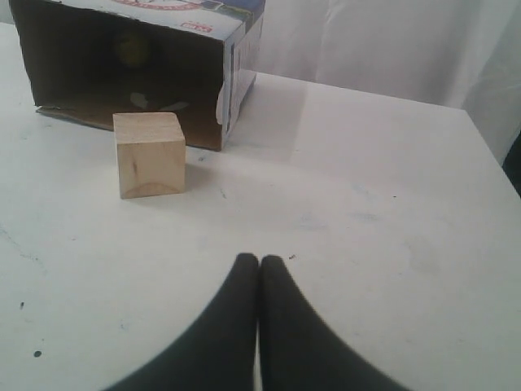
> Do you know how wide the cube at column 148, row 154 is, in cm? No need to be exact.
Roughly 6 centimetres.
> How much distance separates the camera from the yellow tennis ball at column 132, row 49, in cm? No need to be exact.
Roughly 61 centimetres from the viewpoint.
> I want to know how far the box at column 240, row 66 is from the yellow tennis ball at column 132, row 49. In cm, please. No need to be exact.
Around 21 centimetres, point to point.
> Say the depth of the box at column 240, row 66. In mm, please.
Maybe 497 millimetres.
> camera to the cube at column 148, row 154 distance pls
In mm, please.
365 millimetres, roughly.
